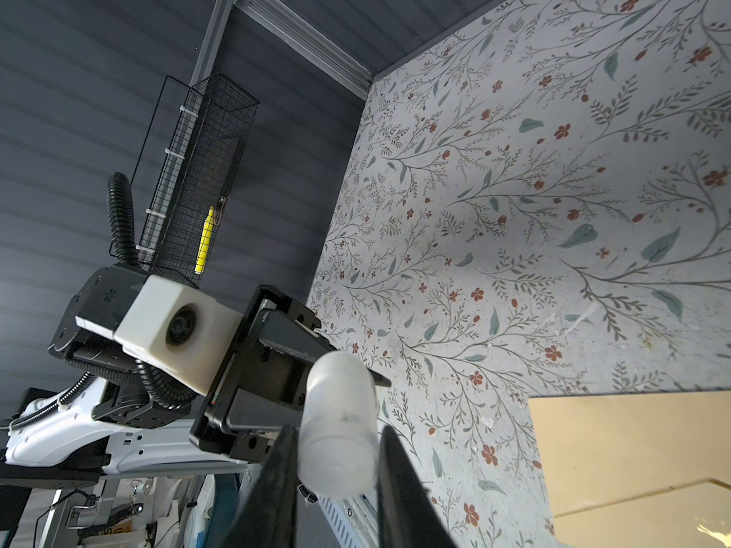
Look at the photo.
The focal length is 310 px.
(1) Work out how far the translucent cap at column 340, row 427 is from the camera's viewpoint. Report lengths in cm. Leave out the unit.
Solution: 8.2
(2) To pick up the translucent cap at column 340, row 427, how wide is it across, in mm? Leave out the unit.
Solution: 22
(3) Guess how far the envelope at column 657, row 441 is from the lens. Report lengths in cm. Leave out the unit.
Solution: 23.3
